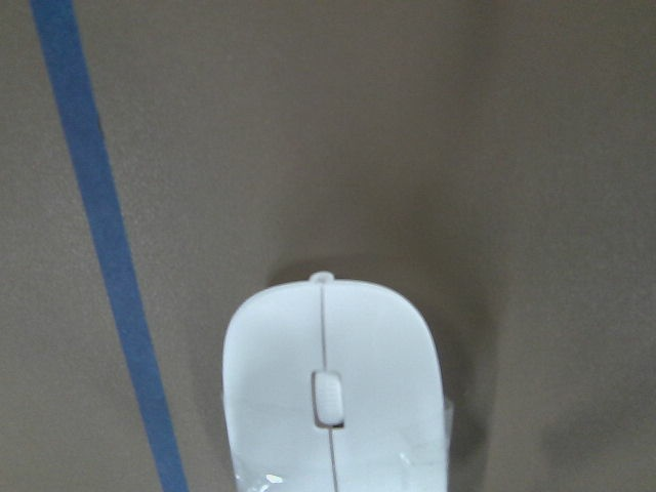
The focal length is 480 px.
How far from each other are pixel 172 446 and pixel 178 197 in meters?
0.10

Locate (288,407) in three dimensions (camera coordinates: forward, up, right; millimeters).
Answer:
(125, -42, -10)

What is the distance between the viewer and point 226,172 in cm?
12.4

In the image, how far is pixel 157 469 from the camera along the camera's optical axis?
0.18m

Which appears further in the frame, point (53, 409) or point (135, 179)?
point (53, 409)

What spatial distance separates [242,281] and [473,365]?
0.240ft

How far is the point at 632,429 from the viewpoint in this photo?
148mm

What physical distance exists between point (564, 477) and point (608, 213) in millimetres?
95

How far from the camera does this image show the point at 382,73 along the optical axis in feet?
0.36

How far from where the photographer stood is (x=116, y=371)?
0.515 ft

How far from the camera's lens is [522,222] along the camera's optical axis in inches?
4.82

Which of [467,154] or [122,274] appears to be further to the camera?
[122,274]

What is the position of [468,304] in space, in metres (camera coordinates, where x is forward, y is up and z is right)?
(0.134, -0.016, 0.040)

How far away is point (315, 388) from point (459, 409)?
5.5 cm

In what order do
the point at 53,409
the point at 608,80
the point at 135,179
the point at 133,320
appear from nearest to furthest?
the point at 608,80
the point at 135,179
the point at 133,320
the point at 53,409

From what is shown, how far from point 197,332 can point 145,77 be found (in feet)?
0.25

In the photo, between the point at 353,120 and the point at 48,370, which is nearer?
the point at 353,120

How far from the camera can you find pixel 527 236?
12.4cm

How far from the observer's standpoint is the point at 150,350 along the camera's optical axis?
0.497 feet

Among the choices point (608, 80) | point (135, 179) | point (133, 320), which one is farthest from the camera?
point (133, 320)

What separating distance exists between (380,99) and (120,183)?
0.07 meters

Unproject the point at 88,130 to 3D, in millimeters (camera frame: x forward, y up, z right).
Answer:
(122, 30, -61)

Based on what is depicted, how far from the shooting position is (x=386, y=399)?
4.86 inches
